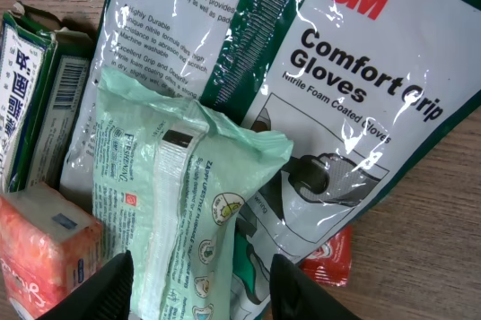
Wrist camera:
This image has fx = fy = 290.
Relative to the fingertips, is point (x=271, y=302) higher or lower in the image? In the image, point (x=271, y=302) appears lower than the fingertips.
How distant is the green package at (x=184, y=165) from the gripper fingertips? My estimate: 1.3 in.
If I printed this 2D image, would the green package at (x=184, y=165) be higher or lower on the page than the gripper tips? In the 2D image, the green package at (x=184, y=165) appears higher than the gripper tips.
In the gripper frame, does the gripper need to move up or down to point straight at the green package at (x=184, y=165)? The gripper should go up.
